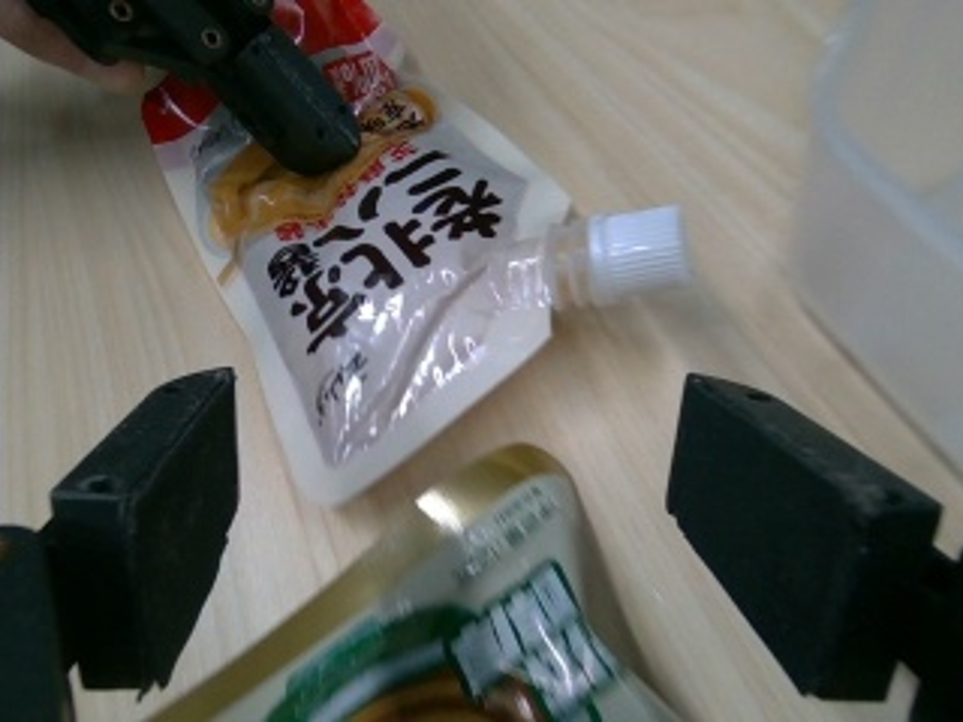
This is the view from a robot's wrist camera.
If a curtain were drawn across the photo starting from the left edge, would the white ribbed cap at <636, 239> be hidden before the centre is? Return JSON. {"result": "no"}
Suppose the white ribbed cap at <636, 239> gets packed so it sits right over the packet at <356, 260>. In the photo, does the white ribbed cap at <636, 239> move left or right? Return JSON. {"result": "left"}
After a pan to centre the container at <910, 242> that stops halfway, on which side of centre does the container at <910, 242> remain, left or right? Return JSON. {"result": "right"}
